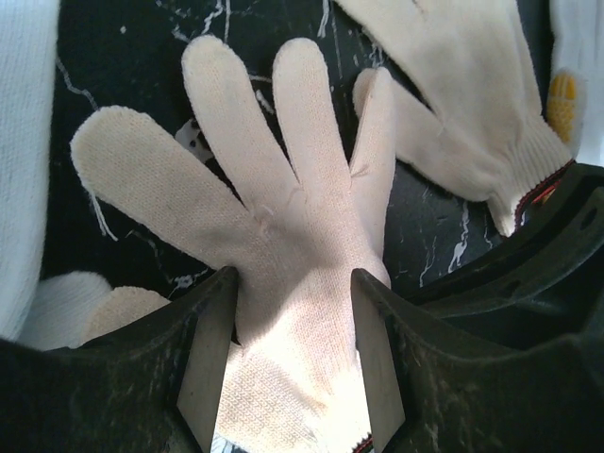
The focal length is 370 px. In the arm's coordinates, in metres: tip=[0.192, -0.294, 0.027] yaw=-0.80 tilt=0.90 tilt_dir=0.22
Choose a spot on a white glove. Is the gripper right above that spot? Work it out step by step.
White glove: at (576, 101)
Going straight down, the gripper lands at: (291, 275)
Gap right in the picture: about 0.202 m
Gap up in the picture: about 0.088 m
Picture right, in the arm's axes = (cos(yaw), sin(yaw)) = (cos(-0.80), sin(-0.80)) = (0.697, -0.717)
Picture up, in the arm's axes = (-sin(yaw), cos(yaw)) = (0.717, 0.697)
Move = gap right * picture right + gap up * picture up = 0.202 * (0.697, -0.717) + 0.088 * (0.717, 0.697) = (0.204, -0.083) m
Goal = tip + move = (0.192, -0.294) + (0.204, -0.083) = (0.396, -0.377) m
Length of the move = sqrt(0.204^2 + (-0.083)^2) = 0.220 m
Lined up (within 0.02 m)? 0.220 >= 0.02, so no
